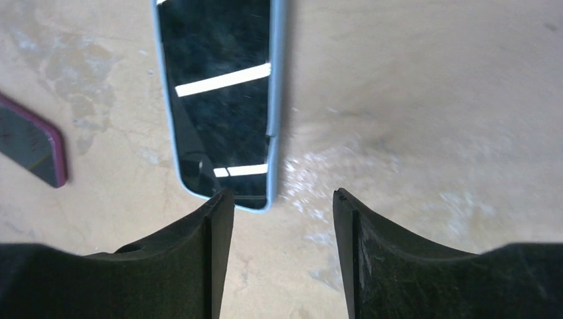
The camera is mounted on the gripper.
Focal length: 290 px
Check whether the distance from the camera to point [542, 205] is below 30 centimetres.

yes

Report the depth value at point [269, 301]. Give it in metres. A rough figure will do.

0.26

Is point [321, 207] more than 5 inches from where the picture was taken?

yes

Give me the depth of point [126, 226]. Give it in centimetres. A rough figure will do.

29

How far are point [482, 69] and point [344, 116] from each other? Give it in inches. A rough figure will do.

3

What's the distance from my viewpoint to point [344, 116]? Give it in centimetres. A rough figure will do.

16

